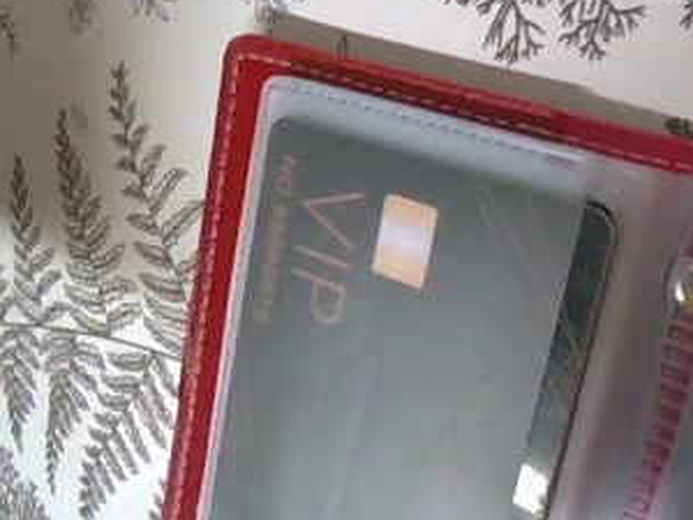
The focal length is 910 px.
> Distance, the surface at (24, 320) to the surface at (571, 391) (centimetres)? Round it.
roughly 13 centimetres
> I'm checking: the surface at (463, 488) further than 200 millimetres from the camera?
no
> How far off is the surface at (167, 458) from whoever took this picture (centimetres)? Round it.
roughly 17 centimetres
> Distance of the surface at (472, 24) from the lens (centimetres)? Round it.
roughly 12 centimetres
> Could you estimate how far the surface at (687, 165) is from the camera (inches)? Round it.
roughly 4 inches
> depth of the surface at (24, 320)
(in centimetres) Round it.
roughly 20 centimetres
